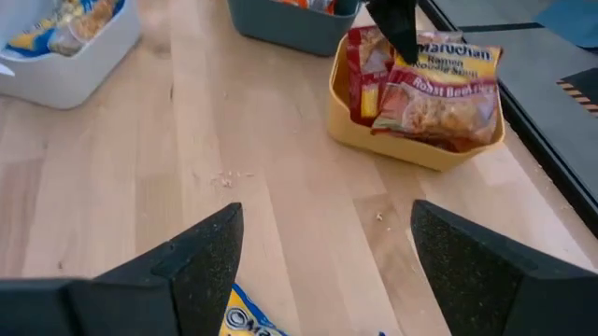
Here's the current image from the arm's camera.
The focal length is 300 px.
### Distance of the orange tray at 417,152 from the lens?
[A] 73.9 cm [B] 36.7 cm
B

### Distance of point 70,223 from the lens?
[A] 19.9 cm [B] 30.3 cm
B

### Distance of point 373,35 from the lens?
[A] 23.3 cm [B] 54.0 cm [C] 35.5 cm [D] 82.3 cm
C

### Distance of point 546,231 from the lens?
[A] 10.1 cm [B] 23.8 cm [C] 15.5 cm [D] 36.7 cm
D

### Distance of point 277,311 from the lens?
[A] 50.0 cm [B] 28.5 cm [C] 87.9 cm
B

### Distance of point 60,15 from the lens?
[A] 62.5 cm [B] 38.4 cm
B

